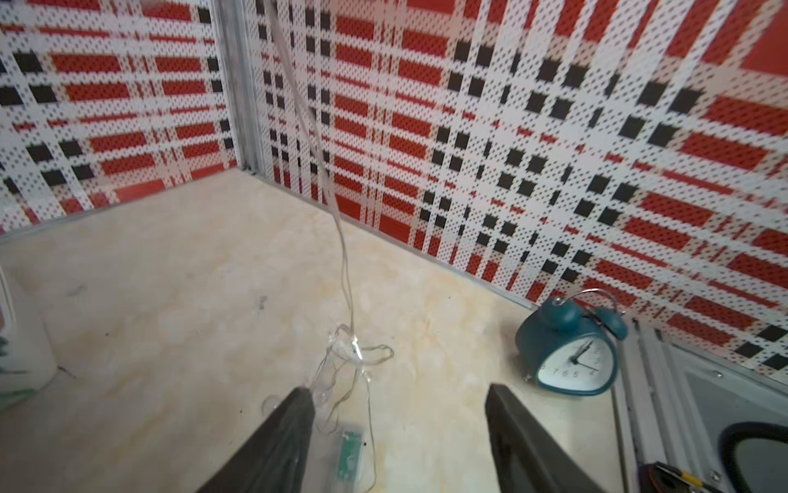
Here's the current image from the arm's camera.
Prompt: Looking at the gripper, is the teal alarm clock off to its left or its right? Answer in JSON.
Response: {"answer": "right"}

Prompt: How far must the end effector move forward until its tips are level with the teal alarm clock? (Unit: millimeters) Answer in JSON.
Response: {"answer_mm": 140}

